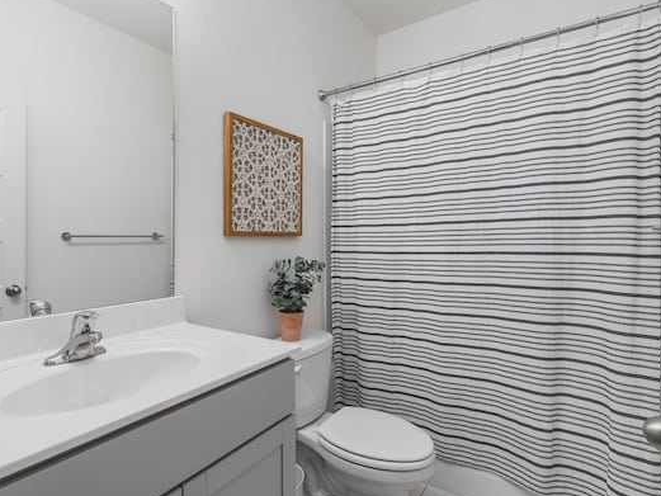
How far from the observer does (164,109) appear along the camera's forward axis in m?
1.18

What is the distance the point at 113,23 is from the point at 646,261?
183 centimetres

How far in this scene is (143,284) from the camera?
3.73 ft

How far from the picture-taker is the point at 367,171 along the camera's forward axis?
1.87 metres

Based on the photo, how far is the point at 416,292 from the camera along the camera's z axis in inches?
68.8

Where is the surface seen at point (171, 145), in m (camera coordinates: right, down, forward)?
(-0.53, -0.34, 1.21)

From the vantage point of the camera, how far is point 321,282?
2.02 m

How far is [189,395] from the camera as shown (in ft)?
2.29

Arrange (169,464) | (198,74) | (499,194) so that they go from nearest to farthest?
(169,464) → (198,74) → (499,194)

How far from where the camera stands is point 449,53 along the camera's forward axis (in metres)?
2.22

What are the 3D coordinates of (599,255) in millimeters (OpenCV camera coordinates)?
(939, 26, 1392)

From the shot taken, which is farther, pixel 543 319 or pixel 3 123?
pixel 543 319

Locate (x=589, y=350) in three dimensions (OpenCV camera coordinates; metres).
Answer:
(0.93, 0.37, 1.43)

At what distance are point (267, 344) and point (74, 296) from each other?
54 centimetres

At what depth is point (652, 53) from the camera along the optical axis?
129 cm

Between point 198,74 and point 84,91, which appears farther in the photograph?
point 198,74

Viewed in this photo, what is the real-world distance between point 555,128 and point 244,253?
1277mm

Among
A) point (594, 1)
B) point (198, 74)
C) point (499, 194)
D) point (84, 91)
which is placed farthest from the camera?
point (594, 1)

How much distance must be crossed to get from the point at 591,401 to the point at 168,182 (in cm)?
168

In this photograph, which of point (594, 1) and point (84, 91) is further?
point (594, 1)

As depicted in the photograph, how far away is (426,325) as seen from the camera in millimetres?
1723

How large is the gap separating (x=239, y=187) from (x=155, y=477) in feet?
3.38

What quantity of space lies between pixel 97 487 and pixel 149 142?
0.96 m
